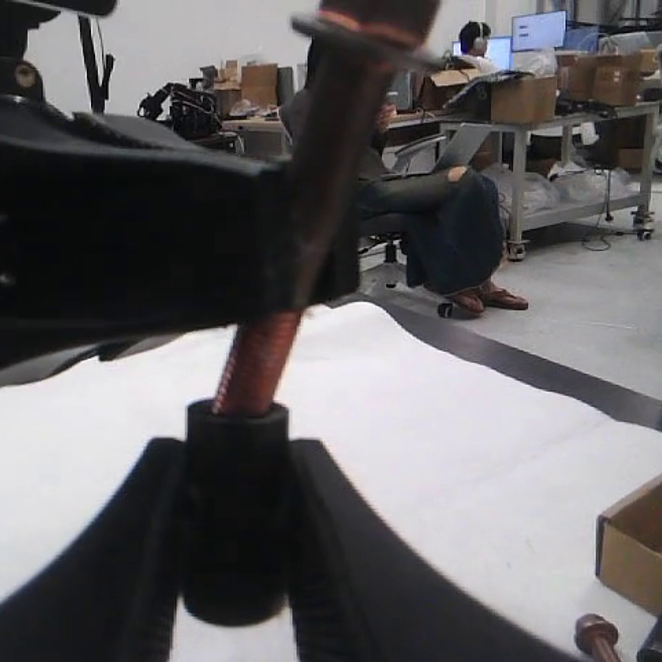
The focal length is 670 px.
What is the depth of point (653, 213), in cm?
403.2
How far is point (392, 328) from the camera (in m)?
0.73
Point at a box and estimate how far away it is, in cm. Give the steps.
Location: (527, 99)
Edges: (524, 77), (524, 123)
Apparent size = 123 - 77 = 46 px
Actual size ≈ 21.4 cm
Depth = focal length * actual size / apparent size = 670 * 21.4 / 46 = 311.7 cm
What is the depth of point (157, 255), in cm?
11.0
